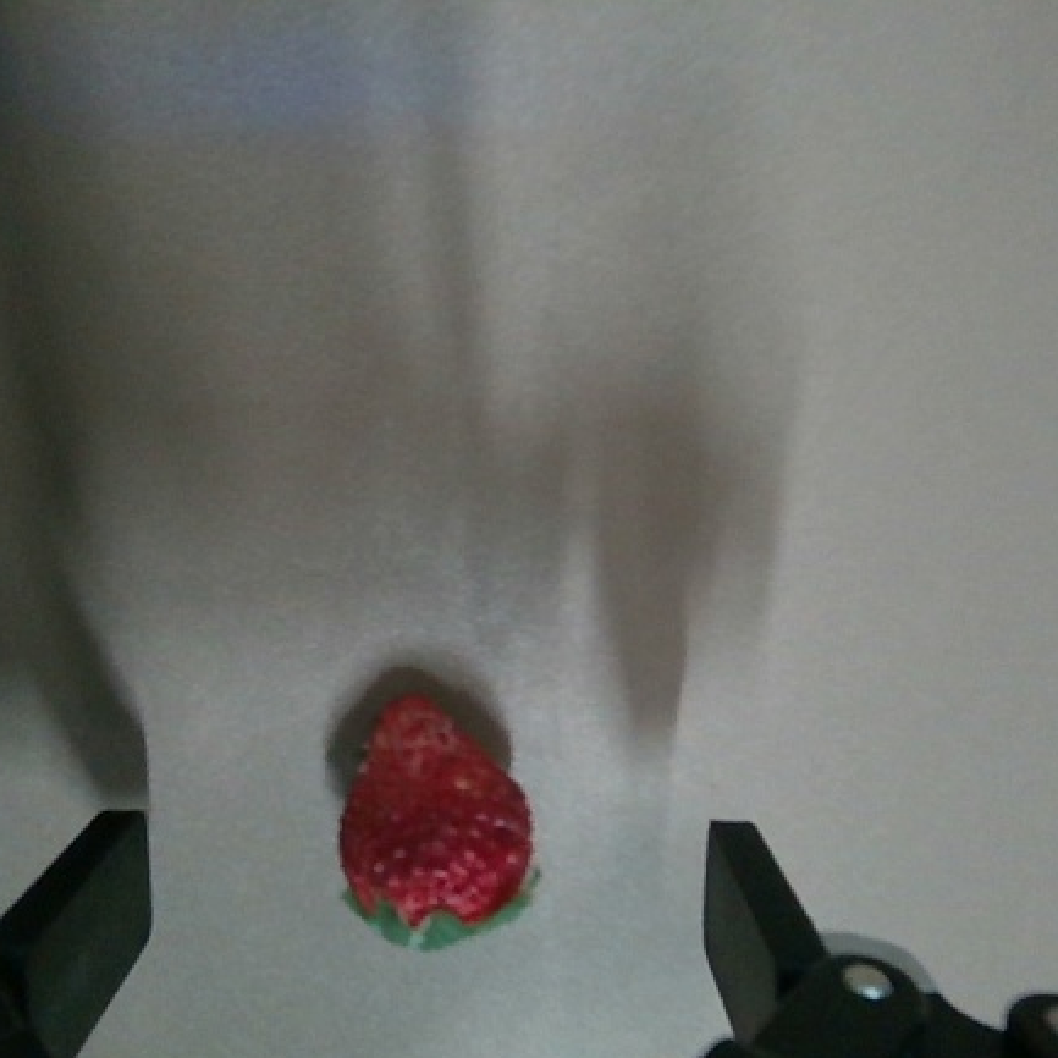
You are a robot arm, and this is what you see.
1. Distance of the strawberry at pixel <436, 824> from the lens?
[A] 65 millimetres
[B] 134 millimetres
[B] 134 millimetres
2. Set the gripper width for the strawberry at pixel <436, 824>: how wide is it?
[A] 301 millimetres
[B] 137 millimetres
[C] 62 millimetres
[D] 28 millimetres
[D] 28 millimetres
